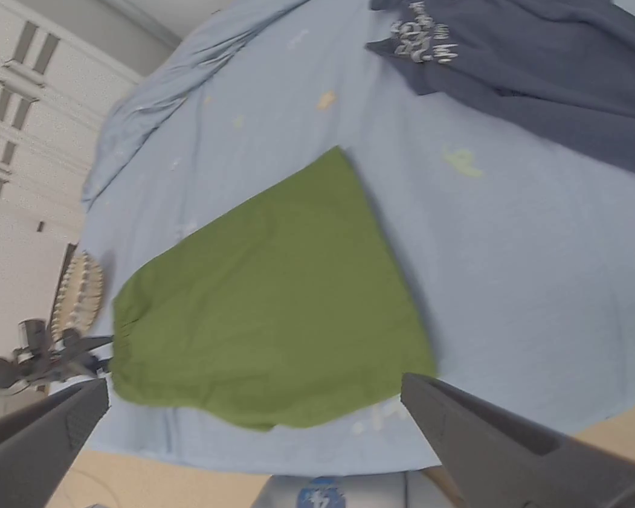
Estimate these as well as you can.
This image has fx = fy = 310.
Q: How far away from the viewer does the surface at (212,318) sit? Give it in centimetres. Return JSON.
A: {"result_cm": 40}
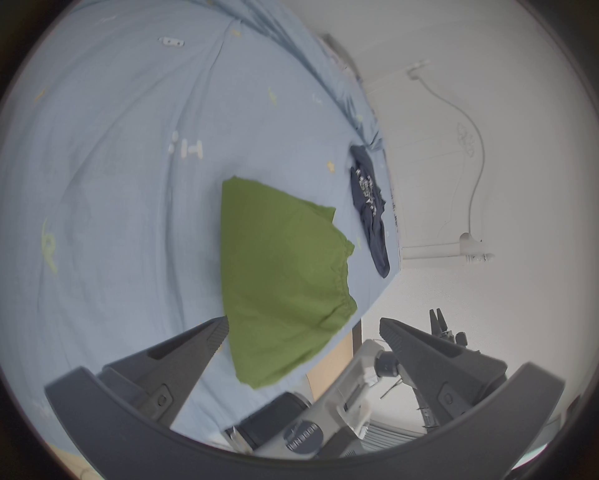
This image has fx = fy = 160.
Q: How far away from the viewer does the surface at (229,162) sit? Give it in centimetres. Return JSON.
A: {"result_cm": 20}
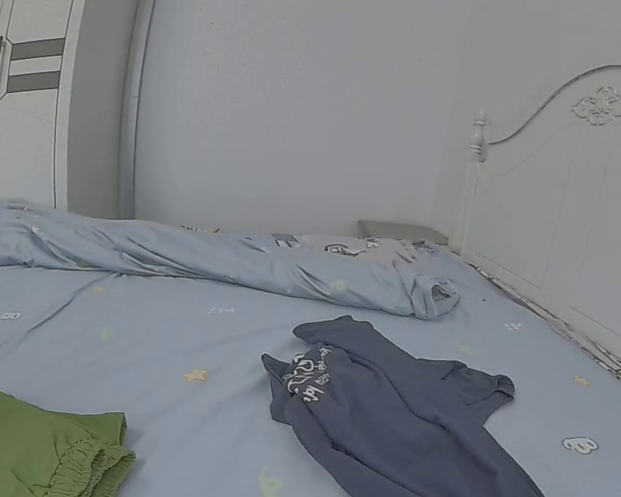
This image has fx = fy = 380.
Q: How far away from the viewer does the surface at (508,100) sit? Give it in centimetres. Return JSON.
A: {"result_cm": 127}
